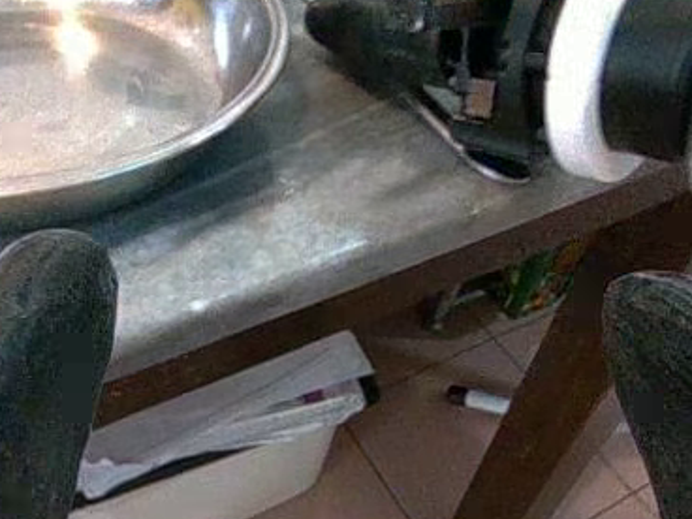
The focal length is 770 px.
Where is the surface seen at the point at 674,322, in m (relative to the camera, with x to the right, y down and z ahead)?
(0.037, 0.007, 0.088)

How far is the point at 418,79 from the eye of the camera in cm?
24.3

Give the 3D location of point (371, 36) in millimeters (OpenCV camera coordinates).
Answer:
(8, -71, 242)

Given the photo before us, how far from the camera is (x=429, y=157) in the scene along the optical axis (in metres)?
0.24

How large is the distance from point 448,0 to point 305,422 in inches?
22.76

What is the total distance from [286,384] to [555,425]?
253 mm

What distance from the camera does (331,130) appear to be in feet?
0.80

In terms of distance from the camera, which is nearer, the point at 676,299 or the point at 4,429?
the point at 4,429

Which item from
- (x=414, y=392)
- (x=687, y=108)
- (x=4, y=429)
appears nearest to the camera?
(x=4, y=429)

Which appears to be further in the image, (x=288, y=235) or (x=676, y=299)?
(x=288, y=235)

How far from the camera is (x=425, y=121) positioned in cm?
25.2

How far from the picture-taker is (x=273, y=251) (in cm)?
20.6

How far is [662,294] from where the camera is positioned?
0.09 meters

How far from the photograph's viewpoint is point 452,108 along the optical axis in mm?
243

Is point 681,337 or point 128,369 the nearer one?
point 681,337

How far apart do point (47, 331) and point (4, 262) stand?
15 millimetres

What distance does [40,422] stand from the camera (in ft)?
0.24

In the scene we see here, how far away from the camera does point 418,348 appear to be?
106.8 centimetres

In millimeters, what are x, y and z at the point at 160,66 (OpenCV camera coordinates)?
(-61, -64, 247)

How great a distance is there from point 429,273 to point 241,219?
6.1 centimetres

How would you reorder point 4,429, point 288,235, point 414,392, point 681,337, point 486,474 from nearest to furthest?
point 4,429 → point 681,337 → point 288,235 → point 486,474 → point 414,392

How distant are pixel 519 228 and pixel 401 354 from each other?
0.83 meters

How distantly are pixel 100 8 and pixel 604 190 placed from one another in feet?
0.60
